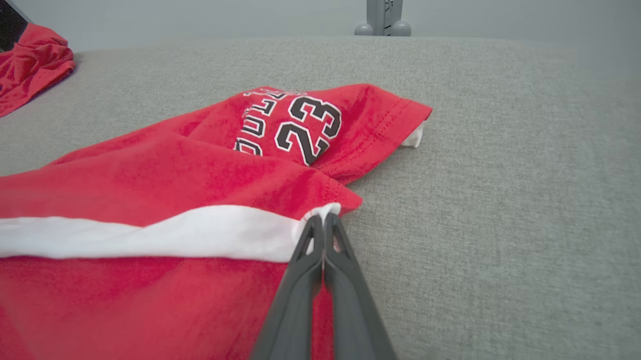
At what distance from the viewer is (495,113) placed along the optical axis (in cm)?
17.5

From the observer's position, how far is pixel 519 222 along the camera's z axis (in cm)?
13.0

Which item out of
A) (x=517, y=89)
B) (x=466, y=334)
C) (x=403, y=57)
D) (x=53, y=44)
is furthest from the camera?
(x=53, y=44)

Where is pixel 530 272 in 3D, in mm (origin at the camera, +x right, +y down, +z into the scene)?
(101, 45, 116)

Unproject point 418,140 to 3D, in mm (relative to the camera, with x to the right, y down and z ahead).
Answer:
(65, -25, 162)

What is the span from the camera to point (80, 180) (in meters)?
0.125

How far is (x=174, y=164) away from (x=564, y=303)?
0.630 ft

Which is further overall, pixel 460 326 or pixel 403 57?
pixel 403 57

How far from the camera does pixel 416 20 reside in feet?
1.540

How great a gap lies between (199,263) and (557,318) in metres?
0.158

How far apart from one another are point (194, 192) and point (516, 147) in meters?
0.191

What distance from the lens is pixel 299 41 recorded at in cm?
27.2

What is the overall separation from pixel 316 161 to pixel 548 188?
13.3 cm

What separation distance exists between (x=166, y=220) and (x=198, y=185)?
0.020m

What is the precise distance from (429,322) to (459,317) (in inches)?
0.55

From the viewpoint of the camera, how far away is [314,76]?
223 millimetres

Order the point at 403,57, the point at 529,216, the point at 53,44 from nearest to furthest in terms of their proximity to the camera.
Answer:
the point at 529,216 < the point at 403,57 < the point at 53,44

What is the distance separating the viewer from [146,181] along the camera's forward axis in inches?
4.74

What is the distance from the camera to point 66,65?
1.013ft

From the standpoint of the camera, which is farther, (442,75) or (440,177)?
(442,75)

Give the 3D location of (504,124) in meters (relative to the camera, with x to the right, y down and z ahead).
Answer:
(0.128, -0.038, 0.168)

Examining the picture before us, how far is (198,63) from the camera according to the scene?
26.7cm

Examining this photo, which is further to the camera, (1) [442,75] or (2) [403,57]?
(2) [403,57]
